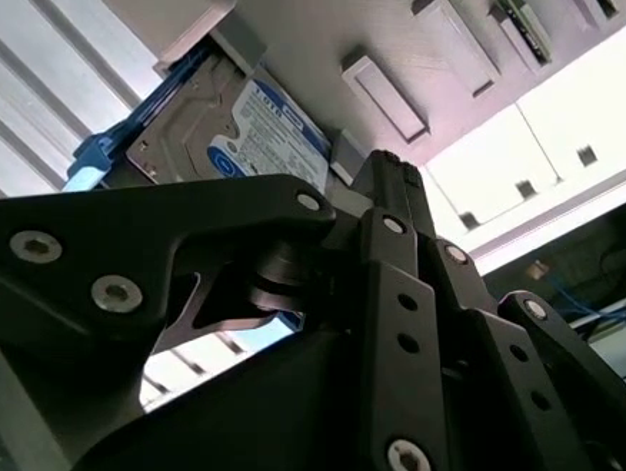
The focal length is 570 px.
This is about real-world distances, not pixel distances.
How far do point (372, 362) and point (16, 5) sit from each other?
1.035 ft

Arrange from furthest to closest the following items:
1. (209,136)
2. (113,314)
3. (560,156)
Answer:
(560,156)
(209,136)
(113,314)

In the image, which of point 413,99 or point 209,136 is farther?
point 413,99

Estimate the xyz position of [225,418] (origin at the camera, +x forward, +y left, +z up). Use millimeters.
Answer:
(70, 11, -22)

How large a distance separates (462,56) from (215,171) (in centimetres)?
15.3

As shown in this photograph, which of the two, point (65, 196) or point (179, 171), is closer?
point (65, 196)

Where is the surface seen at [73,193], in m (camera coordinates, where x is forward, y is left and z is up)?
(0.090, 0.037, 0.007)

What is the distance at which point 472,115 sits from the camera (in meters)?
0.308

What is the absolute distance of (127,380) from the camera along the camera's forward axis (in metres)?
0.079

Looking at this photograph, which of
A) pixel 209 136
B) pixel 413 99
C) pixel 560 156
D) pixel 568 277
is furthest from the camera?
pixel 568 277

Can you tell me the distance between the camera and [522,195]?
13.47 inches

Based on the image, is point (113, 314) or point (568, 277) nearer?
point (113, 314)

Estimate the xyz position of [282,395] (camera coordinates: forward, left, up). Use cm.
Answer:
(7.6, 0.4, -2.1)

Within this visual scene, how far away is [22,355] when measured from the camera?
77mm

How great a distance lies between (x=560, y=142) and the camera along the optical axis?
321 millimetres

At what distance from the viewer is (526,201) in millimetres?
344

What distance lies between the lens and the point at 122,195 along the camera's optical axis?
9.5 cm

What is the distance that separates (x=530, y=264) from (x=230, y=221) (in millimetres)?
1357

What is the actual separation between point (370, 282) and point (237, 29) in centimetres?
22.1

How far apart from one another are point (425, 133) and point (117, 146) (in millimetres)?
178

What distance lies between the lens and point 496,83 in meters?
0.291

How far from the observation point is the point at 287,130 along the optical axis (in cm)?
27.9
